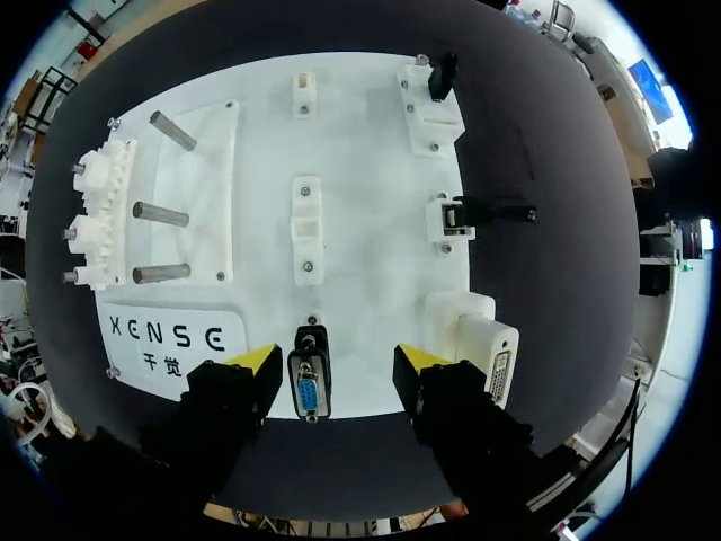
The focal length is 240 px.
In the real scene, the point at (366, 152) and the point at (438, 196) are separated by 4.9 cm, point to point.
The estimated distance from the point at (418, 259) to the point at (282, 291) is 7.8 cm.
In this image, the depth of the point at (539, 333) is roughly 14.5 cm.
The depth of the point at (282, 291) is 12.8 cm.
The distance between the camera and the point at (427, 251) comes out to 13.1 cm.
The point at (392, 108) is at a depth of 12.7 cm.
